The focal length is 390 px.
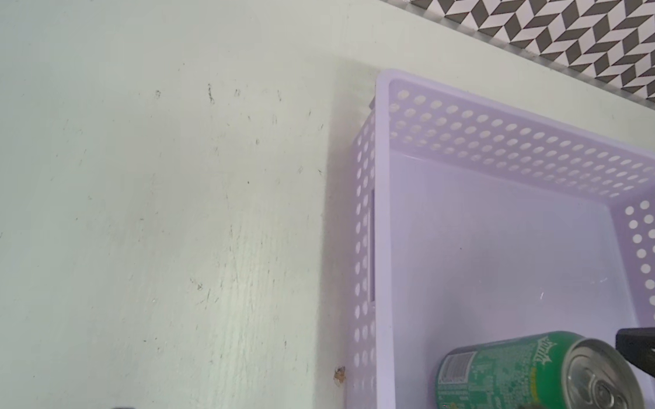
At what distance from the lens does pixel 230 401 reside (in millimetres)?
251

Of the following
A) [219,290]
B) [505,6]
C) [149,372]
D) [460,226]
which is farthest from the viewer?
[505,6]

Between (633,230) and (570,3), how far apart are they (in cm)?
25.4

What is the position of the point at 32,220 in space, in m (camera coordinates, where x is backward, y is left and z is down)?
(-0.246, 0.194, 0.010)

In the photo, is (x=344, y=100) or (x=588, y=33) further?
(x=588, y=33)

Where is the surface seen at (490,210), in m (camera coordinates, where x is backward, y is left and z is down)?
(-0.389, -0.155, 0.004)

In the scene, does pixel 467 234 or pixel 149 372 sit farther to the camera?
pixel 467 234

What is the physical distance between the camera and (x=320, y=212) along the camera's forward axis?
1.066 feet

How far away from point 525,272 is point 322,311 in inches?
8.07

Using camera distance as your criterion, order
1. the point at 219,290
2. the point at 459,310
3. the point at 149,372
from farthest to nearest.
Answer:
the point at 459,310 > the point at 219,290 > the point at 149,372

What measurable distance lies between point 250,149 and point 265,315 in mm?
125

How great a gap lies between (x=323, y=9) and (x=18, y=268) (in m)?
0.346

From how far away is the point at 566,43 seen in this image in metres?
0.525

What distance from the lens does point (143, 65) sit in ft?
1.032

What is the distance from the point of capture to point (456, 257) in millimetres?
356

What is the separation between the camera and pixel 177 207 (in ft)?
0.928

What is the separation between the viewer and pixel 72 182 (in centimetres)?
26.3

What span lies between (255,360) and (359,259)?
0.319 ft

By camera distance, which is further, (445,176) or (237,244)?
(445,176)

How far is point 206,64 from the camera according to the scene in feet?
1.106

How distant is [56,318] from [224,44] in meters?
0.248

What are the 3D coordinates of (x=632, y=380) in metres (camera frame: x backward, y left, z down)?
(-0.230, -0.167, 0.090)

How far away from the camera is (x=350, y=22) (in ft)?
1.360
